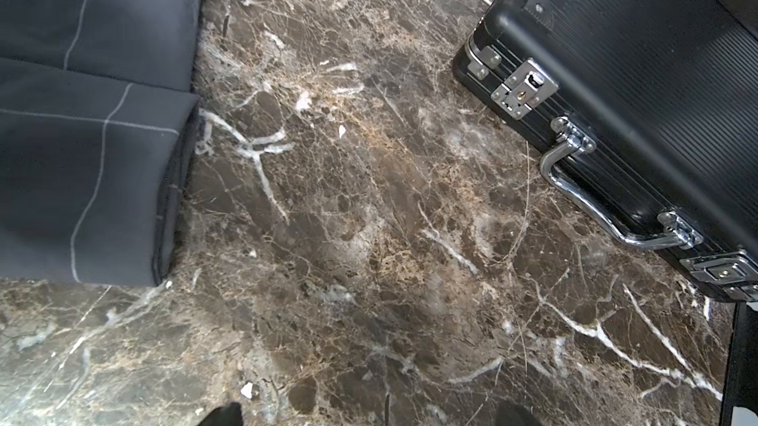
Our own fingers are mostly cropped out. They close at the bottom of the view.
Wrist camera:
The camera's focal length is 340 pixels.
What left-right shift would put the TCP in line with the fabric located at x=55, y=152 (cm)? Return JSON. Positive means right. -> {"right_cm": -16.4}
Is the black latched case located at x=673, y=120 right of the gripper or left of it? Return JSON. -> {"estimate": "right"}
Distance of the black latched case from the lens (cm)? Return JSON. -> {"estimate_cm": 24.1}
Compute the distance along the gripper's forward axis from the finger tips to the fabric located at x=55, y=152. (in cm) Return JSON. -> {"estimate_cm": 11.2}
